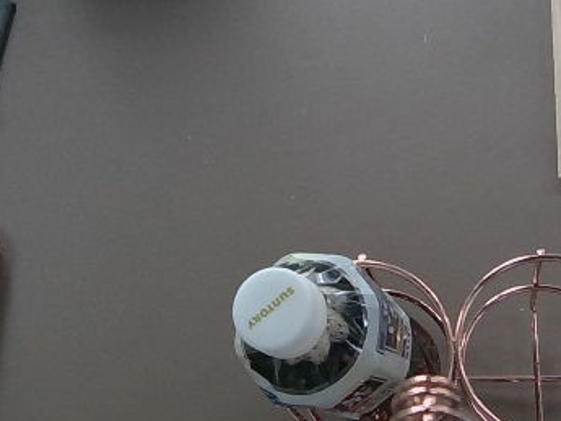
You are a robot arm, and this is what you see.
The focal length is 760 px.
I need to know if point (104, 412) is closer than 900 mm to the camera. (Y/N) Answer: Y
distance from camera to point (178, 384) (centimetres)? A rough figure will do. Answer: around 48 cm
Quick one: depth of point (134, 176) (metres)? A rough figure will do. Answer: around 0.54 m
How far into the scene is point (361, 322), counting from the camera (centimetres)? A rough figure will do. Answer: around 31 cm
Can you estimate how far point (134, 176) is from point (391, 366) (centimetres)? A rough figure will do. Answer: around 27 cm
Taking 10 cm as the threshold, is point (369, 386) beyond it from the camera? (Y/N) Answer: Y
